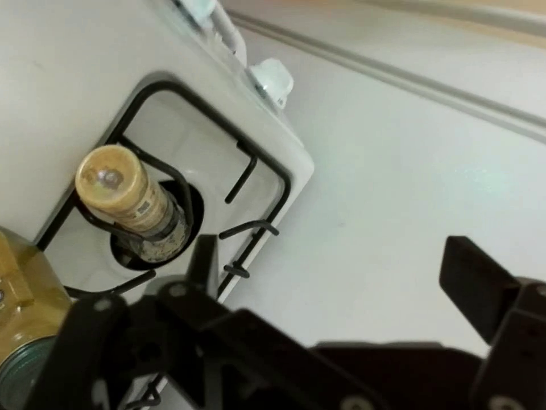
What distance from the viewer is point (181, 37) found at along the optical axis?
296 mm

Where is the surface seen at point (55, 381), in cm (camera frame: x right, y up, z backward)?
(-4.3, -3.5, -8.0)

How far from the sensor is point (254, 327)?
9.2 centimetres

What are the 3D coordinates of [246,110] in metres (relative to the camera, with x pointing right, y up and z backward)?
(-0.024, 0.084, -0.373)

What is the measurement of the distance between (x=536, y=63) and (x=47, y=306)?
0.48 metres

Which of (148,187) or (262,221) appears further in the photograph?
(262,221)

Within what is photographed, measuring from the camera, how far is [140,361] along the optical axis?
11.2 cm

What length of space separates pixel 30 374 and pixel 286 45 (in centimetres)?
50.6

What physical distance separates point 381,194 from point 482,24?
0.716ft

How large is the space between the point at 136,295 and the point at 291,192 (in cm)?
20.0

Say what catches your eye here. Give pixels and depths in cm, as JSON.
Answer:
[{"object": "green lid", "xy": [23, 372], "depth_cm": 20.1}, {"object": "tan-ended spice bottle", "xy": [132, 200], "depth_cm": 28.9}]

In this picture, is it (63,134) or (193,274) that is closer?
(193,274)

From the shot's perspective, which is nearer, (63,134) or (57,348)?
(57,348)

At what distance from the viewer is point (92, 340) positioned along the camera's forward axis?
9.2cm

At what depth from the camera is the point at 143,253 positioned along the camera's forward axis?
0.38 metres

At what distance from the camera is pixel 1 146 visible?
0.25 m

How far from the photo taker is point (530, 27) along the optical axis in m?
0.44

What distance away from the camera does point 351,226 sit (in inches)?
19.18
